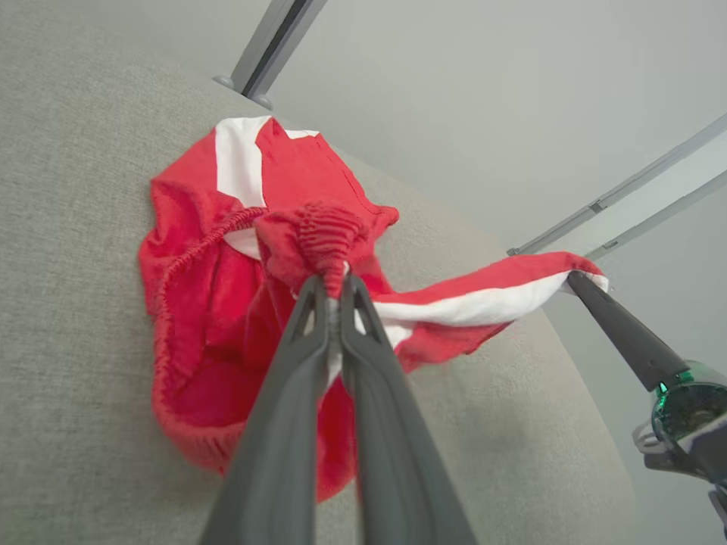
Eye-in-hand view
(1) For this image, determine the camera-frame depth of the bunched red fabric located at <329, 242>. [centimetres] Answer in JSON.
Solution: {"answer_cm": 10.3}
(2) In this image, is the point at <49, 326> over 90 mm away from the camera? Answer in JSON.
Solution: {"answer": true}
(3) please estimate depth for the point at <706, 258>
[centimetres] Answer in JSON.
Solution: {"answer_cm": 95.5}
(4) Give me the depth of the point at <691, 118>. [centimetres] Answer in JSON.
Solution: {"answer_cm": 92.7}
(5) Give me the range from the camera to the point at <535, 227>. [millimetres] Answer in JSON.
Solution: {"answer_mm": 1193}
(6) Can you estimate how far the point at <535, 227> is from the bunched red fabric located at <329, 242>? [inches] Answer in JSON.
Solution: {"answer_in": 48.5}
